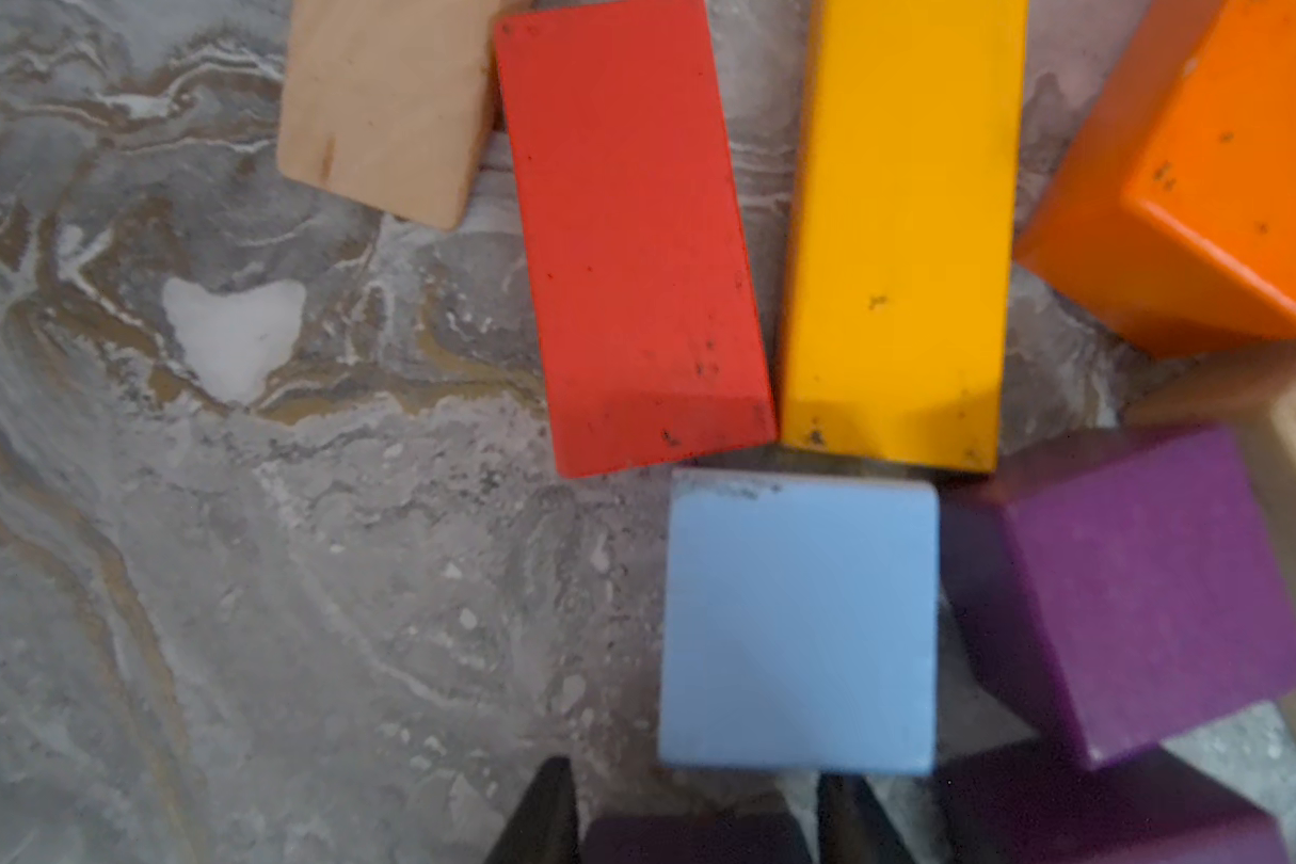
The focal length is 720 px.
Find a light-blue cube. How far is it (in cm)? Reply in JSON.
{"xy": [796, 624], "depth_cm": 7.9}
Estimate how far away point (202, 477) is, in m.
0.11
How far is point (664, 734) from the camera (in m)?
0.08
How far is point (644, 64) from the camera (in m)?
0.10
